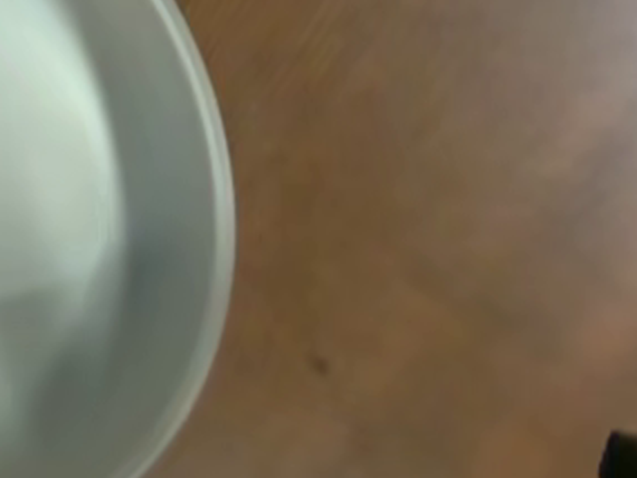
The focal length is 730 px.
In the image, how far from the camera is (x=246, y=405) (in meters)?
0.23

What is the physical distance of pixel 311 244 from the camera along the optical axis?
217mm

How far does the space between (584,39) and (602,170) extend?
0.04 metres

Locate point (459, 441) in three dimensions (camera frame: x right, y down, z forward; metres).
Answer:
(0.042, 0.062, 0.234)

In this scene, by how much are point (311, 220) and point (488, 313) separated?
5.9cm

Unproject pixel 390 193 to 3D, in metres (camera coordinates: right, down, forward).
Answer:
(0.020, -0.013, 0.213)

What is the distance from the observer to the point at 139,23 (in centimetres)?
19.9

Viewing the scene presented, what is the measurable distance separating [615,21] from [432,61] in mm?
48

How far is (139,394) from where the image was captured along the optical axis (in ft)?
0.74

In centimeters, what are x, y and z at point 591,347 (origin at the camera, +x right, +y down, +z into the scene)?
(7.8, 3.1, 22.6)

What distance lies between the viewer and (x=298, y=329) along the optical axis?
225 mm

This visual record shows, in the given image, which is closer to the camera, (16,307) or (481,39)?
(481,39)

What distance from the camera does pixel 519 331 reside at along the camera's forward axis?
8.83 inches

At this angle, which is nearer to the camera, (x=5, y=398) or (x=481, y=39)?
(x=481, y=39)

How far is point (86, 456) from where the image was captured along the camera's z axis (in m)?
0.22

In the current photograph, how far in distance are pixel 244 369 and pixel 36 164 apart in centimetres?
9.1

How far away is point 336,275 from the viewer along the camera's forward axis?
0.721 ft

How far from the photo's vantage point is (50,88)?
0.671 ft

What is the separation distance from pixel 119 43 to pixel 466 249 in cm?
11.6

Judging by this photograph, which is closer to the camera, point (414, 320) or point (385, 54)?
point (385, 54)

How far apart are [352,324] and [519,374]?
52 millimetres
